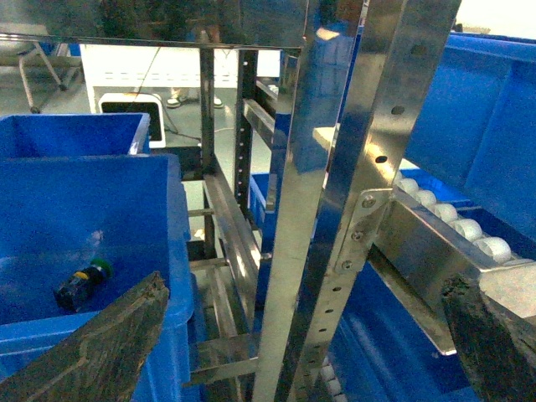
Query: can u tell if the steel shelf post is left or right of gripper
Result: Right.
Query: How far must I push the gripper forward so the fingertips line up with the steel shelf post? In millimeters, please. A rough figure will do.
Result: About 244 millimeters.
